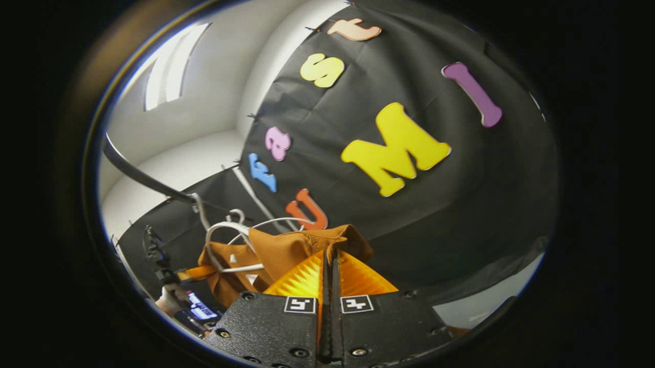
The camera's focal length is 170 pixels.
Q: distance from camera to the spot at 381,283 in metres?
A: 0.082
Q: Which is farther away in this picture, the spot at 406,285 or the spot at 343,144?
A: spot at 406,285
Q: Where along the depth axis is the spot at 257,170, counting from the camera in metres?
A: 1.218
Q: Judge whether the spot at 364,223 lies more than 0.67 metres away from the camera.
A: Yes.
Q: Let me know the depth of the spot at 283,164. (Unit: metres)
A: 1.007
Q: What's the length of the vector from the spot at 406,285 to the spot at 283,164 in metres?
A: 1.308
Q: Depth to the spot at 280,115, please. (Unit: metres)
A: 0.828
